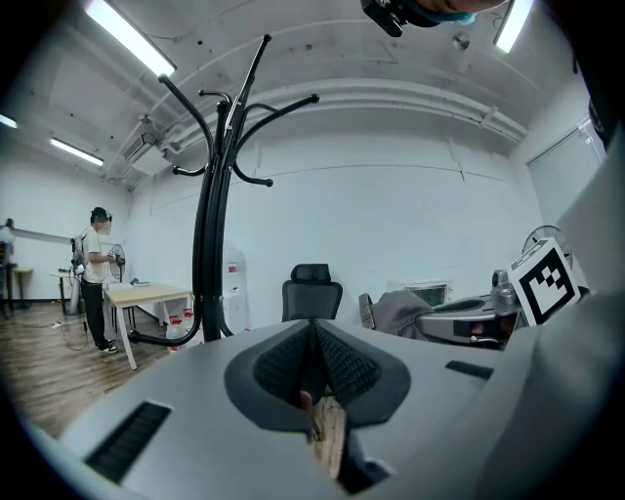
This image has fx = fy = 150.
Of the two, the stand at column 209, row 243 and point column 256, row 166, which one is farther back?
Point column 256, row 166.
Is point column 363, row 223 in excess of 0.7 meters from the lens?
Yes
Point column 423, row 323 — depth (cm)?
Roughly 15.5 centimeters from the viewpoint.
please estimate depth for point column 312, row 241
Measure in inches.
Depth: 58.2 inches.
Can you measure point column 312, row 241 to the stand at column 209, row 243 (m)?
~1.268 meters
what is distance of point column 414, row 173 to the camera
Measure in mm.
1341 millimeters or so.
